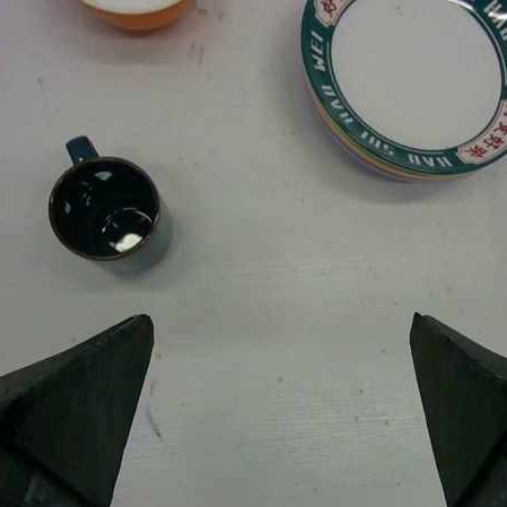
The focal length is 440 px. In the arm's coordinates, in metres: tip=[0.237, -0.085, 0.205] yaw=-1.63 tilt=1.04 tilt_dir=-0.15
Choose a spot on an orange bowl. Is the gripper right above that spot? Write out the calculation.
Orange bowl: pixel (153, 19)
Where the gripper would land: (249, 353)
Gap right in the image ≈ -0.078 m
Gap up in the image ≈ 0.241 m
Image right, in the arm's axes = (cos(yaw), sin(yaw)) = (cos(-1.63), sin(-1.63)) = (-0.059, -0.998)
Image up, in the arm's axes = (-sin(yaw), cos(yaw)) = (0.998, -0.059)
Move = gap right × image right + gap up × image up = -0.078 × (-0.059, -0.998) + 0.241 × (0.998, -0.059) = (0.245, 0.064) m
New position = tip + move = (0.237, -0.085) + (0.245, 0.064) = (0.482, -0.021) m
Length of the move = √(0.245² + 0.064²) = 0.253 m
Lined up (within 0.02 m)? 0.253 ≥ 0.02, so no
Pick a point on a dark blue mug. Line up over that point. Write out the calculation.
Dark blue mug: pixel (107, 209)
Where the gripper would land: (249, 353)
Gap right in the image ≈ -0.105 m
Gap up in the image ≈ 0.102 m
Image right, in the arm's axes = (cos(yaw), sin(yaw)) = (cos(-1.63), sin(-1.63)) = (-0.059, -0.998)
Image up, in the arm's axes = (-sin(yaw), cos(yaw)) = (0.998, -0.059)
Move = gap right × image right + gap up × image up = -0.105 × (-0.059, -0.998) + 0.102 × (0.998, -0.059) = (0.108, 0.099) m
New position = tip + move = (0.237, -0.085) + (0.108, 0.099) = (0.345, 0.014) m
Length of the move = √(0.108² + 0.099²) = 0.147 m
Lined up already (within 0.02 m)? 0.147 ≥ 0.02, so no
